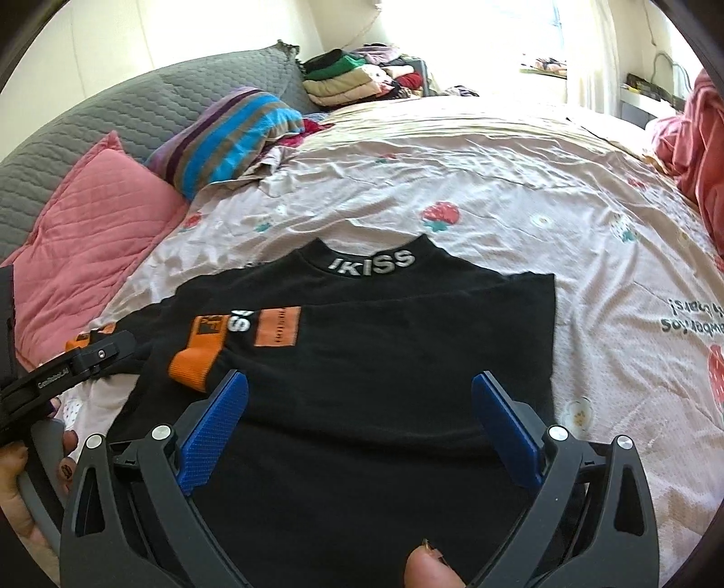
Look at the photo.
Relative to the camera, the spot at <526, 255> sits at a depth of 276 mm.
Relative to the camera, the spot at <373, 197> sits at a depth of 414 mm.
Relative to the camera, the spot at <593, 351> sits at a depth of 174 mm.
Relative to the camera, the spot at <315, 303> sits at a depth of 279 mm.
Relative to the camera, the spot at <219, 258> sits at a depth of 404 mm.
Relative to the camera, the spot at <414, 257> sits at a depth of 289 mm.
